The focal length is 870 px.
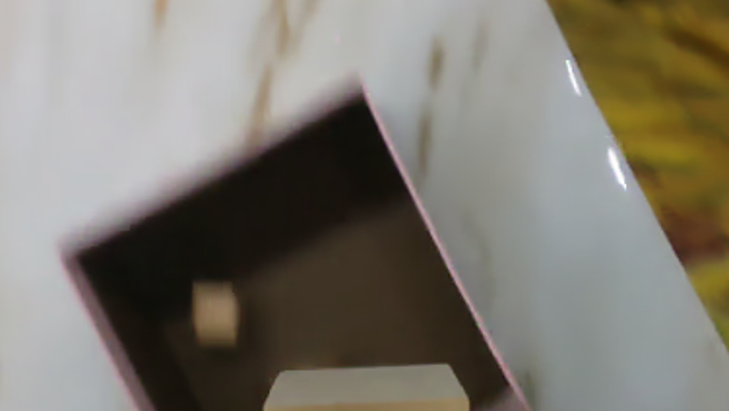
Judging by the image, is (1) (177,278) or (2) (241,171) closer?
(2) (241,171)

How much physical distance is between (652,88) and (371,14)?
5.41 inches

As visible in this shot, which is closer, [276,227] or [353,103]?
[353,103]

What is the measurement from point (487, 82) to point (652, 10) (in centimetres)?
8.2

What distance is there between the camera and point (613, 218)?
1.358 feet

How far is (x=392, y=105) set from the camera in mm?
423

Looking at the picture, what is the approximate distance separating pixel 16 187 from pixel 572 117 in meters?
0.273

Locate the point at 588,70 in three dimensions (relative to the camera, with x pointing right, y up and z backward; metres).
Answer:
(0.106, 0.064, -0.414)

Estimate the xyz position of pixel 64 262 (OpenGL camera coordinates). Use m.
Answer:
(-0.124, -0.024, -0.365)

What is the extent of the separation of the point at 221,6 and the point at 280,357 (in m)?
0.173

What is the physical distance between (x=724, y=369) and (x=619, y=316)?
0.178ft

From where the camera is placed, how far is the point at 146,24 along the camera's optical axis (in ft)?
1.420

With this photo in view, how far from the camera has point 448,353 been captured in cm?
41.6

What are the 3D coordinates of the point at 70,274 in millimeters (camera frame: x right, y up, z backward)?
(-121, -28, -364)

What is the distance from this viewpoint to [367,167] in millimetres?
419

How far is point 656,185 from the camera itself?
0.412m

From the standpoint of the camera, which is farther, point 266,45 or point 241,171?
point 266,45

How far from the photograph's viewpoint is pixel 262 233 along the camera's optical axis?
1.390ft

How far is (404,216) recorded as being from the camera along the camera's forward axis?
41.9 centimetres

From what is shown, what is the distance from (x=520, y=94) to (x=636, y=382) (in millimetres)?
148

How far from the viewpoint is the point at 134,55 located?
43.3 centimetres
